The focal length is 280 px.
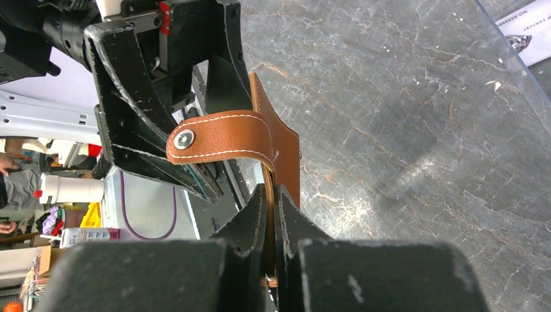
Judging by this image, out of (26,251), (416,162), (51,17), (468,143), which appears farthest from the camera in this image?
(26,251)

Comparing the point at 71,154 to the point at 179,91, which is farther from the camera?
the point at 71,154

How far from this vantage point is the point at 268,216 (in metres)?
0.105

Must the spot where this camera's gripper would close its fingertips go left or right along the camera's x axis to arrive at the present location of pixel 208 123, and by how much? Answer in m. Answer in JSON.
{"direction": "left", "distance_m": 0.026}

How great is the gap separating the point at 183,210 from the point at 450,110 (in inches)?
19.84

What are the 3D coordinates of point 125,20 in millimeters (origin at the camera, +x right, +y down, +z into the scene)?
(-84, -77, 157)

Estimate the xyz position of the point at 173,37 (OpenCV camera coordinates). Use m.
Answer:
(-0.068, -0.081, 0.189)

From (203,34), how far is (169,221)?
0.501 m

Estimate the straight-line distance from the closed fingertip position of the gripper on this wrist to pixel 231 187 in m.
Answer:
0.363

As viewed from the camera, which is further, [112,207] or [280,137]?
[112,207]

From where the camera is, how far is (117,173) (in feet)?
2.901

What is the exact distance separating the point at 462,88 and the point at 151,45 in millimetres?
291

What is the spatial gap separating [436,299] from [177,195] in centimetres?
63.0

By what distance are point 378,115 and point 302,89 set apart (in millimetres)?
133

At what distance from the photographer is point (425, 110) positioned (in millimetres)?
304

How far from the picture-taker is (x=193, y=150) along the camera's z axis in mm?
115

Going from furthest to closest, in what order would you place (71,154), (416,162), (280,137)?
(71,154) > (416,162) > (280,137)

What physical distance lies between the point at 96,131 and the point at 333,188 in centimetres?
37.8

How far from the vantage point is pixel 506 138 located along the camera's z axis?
25.3cm

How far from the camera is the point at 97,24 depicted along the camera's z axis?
13.7cm

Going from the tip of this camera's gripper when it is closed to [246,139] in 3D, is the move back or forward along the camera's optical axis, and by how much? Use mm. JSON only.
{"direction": "back", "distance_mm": 38}

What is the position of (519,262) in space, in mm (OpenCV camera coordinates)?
(205, 88, 233)

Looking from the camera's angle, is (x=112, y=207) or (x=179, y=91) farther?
(x=112, y=207)

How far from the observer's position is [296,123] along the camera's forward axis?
1.400 ft

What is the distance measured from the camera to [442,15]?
0.308 m

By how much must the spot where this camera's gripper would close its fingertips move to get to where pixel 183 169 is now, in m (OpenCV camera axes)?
(-0.061, -0.009, 0.042)

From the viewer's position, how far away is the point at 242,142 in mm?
111
